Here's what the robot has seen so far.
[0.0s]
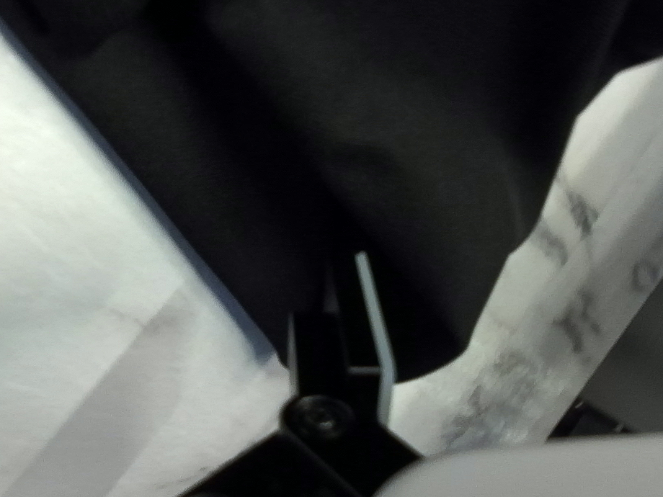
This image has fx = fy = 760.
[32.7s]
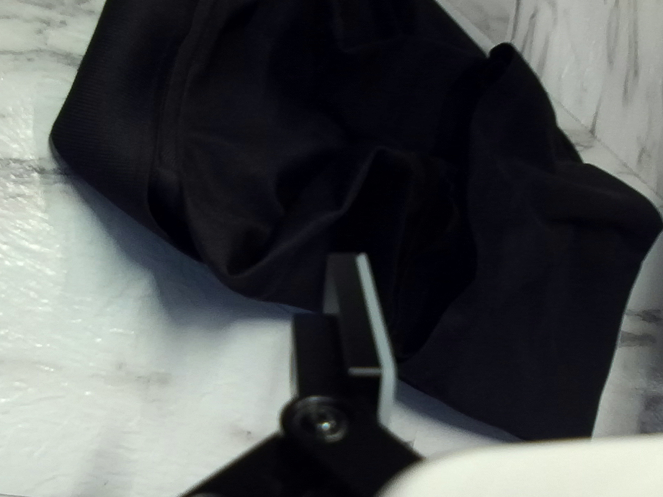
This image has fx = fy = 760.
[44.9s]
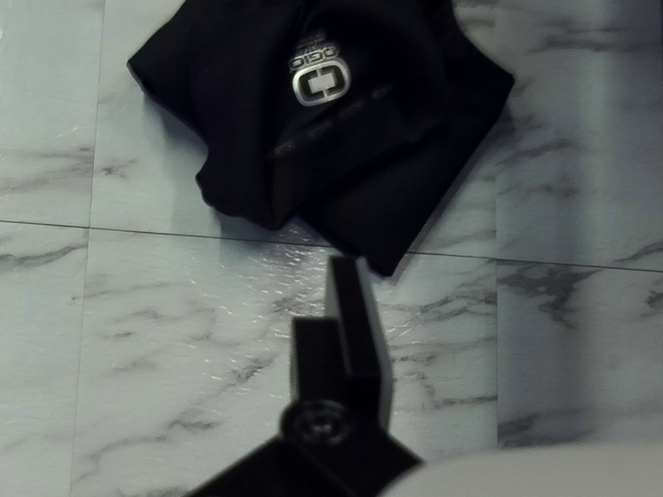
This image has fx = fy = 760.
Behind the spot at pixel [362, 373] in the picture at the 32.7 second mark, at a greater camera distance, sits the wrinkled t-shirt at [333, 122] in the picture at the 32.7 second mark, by 25 cm.
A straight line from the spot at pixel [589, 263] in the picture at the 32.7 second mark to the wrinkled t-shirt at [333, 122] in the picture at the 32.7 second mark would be 22 cm long.
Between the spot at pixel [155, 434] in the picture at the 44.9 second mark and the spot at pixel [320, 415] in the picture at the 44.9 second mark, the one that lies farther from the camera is the spot at pixel [155, 434] in the picture at the 44.9 second mark.
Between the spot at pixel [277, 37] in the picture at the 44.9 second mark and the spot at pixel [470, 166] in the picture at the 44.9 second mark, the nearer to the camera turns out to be the spot at pixel [277, 37] in the picture at the 44.9 second mark.
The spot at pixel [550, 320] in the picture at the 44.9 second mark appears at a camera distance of 60 cm.
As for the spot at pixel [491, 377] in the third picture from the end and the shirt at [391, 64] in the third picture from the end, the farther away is the spot at pixel [491, 377] in the third picture from the end.
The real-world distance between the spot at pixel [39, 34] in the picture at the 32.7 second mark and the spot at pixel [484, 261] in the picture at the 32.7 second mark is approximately 23 cm.
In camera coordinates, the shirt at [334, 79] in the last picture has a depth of 51 cm.
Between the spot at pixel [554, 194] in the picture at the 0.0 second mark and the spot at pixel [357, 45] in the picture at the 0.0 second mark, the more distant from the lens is the spot at pixel [554, 194] in the picture at the 0.0 second mark.
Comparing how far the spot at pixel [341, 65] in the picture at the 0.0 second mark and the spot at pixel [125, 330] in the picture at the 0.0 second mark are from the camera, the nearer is the spot at pixel [341, 65] in the picture at the 0.0 second mark.
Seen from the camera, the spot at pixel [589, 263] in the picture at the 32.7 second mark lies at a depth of 49 cm.
